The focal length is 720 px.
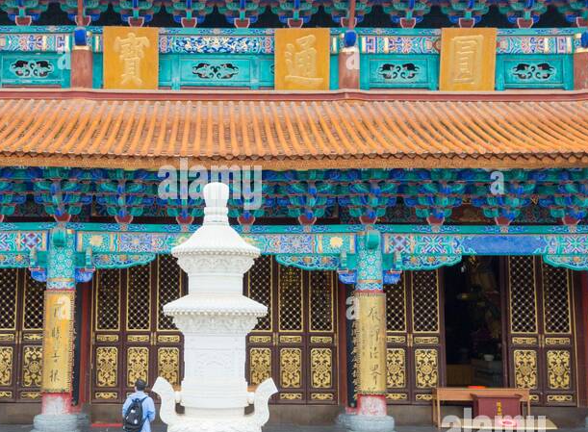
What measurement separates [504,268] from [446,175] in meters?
2.68

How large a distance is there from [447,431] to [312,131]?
4.88m

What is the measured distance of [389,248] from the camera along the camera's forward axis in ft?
35.6

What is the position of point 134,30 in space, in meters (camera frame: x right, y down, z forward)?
(-2.67, -3.10, 11.90)

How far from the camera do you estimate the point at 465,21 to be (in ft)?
41.3

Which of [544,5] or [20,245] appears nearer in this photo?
[20,245]

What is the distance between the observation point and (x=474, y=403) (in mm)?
11583

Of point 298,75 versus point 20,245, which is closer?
point 20,245

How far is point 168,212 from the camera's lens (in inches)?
424

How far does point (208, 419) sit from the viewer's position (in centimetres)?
534

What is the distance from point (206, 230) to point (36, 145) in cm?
503

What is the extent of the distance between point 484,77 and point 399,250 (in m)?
3.64

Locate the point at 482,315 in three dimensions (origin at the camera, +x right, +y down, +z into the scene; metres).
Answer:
(3.17, 1.70, 12.77)

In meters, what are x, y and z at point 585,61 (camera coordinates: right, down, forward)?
(4.76, -2.55, 12.65)

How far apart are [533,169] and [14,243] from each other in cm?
745

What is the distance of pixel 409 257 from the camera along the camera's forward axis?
10.9 meters

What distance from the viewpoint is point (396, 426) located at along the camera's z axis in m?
11.6

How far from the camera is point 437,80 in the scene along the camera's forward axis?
41.3 ft

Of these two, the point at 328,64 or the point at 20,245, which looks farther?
the point at 328,64

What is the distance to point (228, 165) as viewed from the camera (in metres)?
9.48

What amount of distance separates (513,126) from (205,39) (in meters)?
5.10
